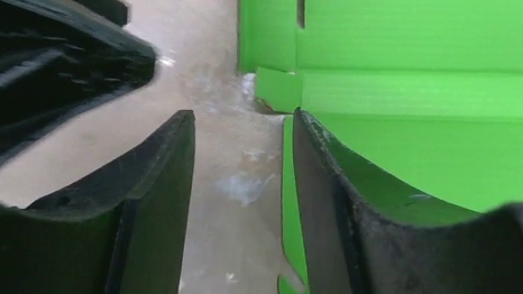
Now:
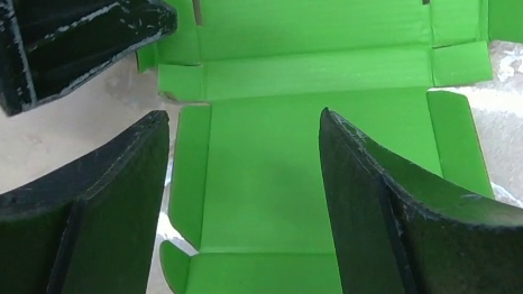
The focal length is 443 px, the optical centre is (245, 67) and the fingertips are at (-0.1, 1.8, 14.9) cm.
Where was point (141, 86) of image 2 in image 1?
[221, 90]
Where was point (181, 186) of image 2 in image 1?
[287, 214]
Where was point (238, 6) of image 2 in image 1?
[347, 11]
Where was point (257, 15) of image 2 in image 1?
[367, 23]
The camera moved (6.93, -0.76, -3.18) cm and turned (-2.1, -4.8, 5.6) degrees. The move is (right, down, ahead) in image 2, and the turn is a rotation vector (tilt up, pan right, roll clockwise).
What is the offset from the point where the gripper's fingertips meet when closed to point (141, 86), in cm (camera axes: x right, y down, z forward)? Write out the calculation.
In image 1: (221, 90)
Lens distortion: small
Corrected for the turn = (221, 90) rotated by (2.1, 4.8, -5.6) degrees = (260, 74)
Disparity in x = 260 − 141 = 119 px
Pixels from centre = 260 − 245 = 15 px
Depth = (focal length × move right − pixels from centre × move ahead) ÷ disparity = (443 × 6.93 − 15 × (-3.18)) ÷ 119 = (3069.99 − (-47.7)) ÷ 119 = 3117.69 ÷ 119 = 26.2 cm
Right of the camera = (x − centre x) × depth ÷ focal length = (141 − 245) × 26.2 ÷ 443 = -6.2 cm
Down from the camera = (y − centre y) × depth ÷ focal length = (86 − 67) × 26.2 ÷ 443 = 1.1 cm
Offset = (right, down, depth) − fingertips = (-6.2, 1.1, 26.2) − (-0.1, 1.8, 14.9) = (-6.1, -0.7, 11.3) cm
Between the fingers? no
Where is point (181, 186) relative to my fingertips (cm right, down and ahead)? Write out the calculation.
In image 1: (287, 214)
Lens distortion: small
Corrected for the turn = (287, 214) rotated by (2.1, 4.8, -5.6) degrees = (338, 191)
Disparity in x = 338 − 181 = 157 px
Pixels from centre = 338 − 245 = 93 px
Depth = (focal length × move right − pixels from centre × move ahead) ÷ disparity = (443 × 6.93 − 93 × (-3.18)) ÷ 157 = (3069.99 − (-295.74)) ÷ 157 = 3365.73 ÷ 157 = 21.4 cm
Right of the camera = (x − centre x) × depth ÷ focal length = (181 − 245) × 21.4 ÷ 443 = -3.1 cm
Down from the camera = (y − centre y) × depth ÷ focal length = (186 − 67) × 21.4 ÷ 443 = 5.7 cm
Offset = (right, down, depth) − fingertips = (-3.1, 5.7, 21.4) − (-0.1, 1.8, 14.9) = (-3.0, 3.9, 6.5) cm
Between the fingers? no
